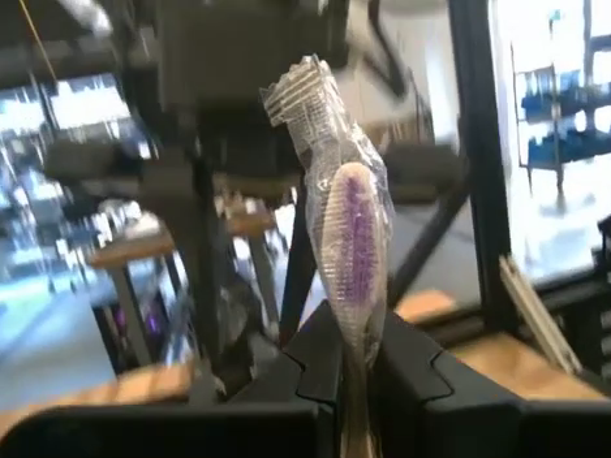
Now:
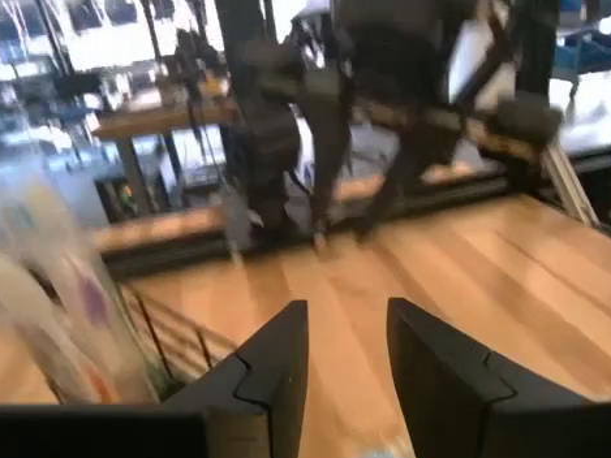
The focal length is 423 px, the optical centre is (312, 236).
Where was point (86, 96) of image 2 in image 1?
[94, 218]
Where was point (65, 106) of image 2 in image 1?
[74, 227]
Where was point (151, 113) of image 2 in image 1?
[145, 242]
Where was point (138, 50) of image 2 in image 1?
hidden
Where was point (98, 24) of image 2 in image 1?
hidden
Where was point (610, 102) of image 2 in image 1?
[597, 191]
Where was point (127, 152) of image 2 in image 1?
[120, 280]
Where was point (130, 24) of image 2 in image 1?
hidden
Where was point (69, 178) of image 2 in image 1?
[72, 299]
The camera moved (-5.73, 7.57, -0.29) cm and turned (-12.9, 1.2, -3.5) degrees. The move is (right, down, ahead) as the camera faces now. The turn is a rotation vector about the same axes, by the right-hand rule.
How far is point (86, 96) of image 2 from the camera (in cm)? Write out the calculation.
Same point in image 1: (94, 218)
Lens distortion: small
Without the rotation = (94, 218) rotated by (12.9, -1.2, 3.5) degrees = (78, 105)
Parallax in y = 105 − 96 = 9 px, too small to triangulate
Depth by eye ≈ 331.8 cm
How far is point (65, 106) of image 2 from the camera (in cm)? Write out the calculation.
Same point in image 1: (74, 227)
Lens distortion: small
Without the rotation = (74, 227) rotated by (12.9, -1.2, 3.5) degrees = (58, 113)
Parallax in x = 58 − 65 = -7 px, too small to triangulate
Depth by eye ≈ 331.4 cm
